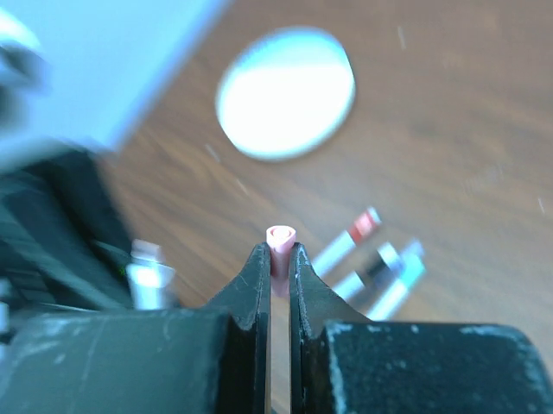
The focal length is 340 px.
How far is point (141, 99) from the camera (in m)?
0.648
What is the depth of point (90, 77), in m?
0.584
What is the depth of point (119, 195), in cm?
57.9
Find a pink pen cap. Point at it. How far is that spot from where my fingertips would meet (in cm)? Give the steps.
Where the fingertips would meet: at (280, 253), depth ≈ 14.9 cm
Pink pen cap: at (281, 236), depth ≈ 13.6 cm
Forward = object depth - fingertip depth = 13.6 - 14.9 = -1.3 cm
Right of the fingertips ≈ 0.1 cm
Down from the fingertips ≈ -0.8 cm
Straight-line distance = √(forward² + right² + down²) = √((-1.3)² + 0.1² + (-0.8)²) = 1.5 cm
